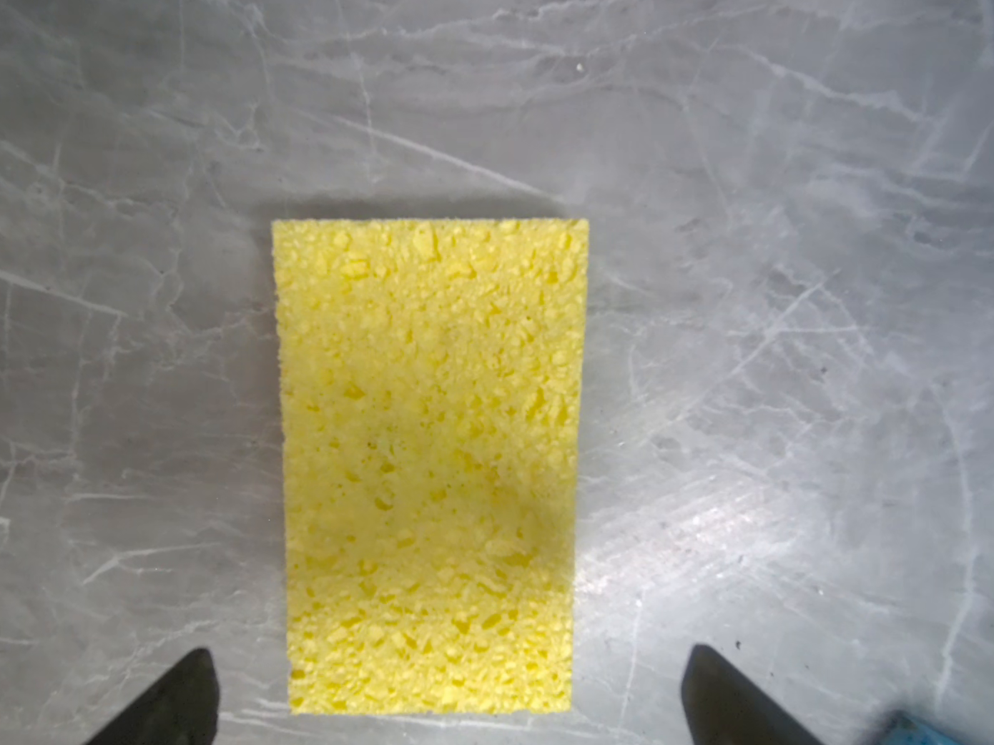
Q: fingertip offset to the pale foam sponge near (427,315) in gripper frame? Estimate: 6 millimeters left, 53 millimeters up and 50 millimeters forward.
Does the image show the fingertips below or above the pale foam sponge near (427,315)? The fingertips appear below the pale foam sponge near (427,315) in the image.
